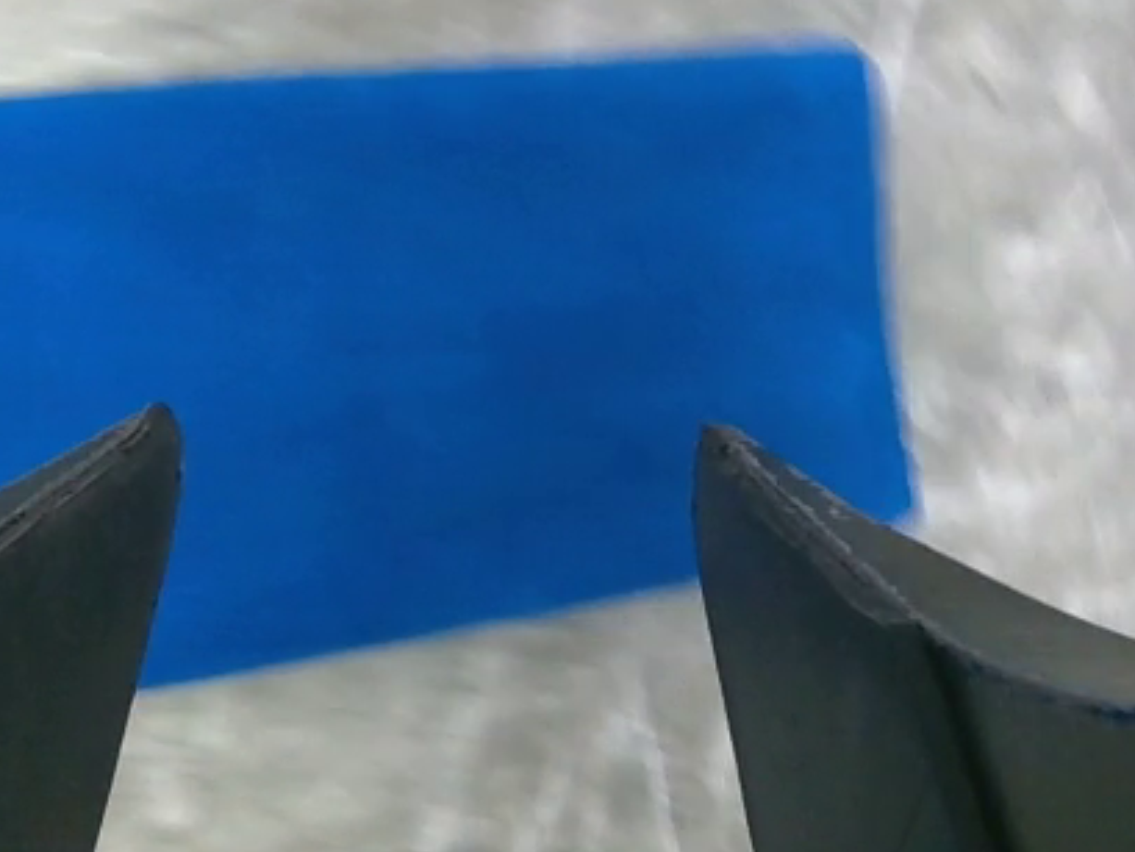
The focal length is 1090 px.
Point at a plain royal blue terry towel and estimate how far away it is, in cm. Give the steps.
Pixel: (439, 309)
Edge pixels: (268, 78), (327, 650)
Apparent size = √((327 - 268)² + (650 - 78)²) = 575 px
True size ≈ 15.2 cm
Depth = focal length · true size / apparent size = 1090 · 15.2 / 575 = 28.8 cm
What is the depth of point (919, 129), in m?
0.332
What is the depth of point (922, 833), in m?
0.073
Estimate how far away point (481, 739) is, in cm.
30.3
